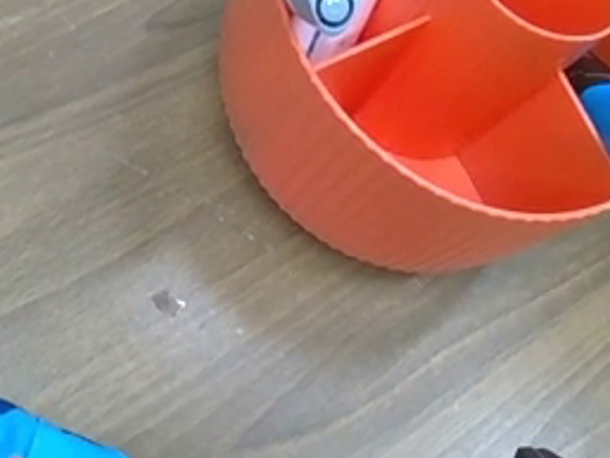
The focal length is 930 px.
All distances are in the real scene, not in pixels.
est. distance point (319, 131) to point (134, 380) ... 4.4 in
dist point (217, 335) to the bowl near (326, 176) ... 3.1 in
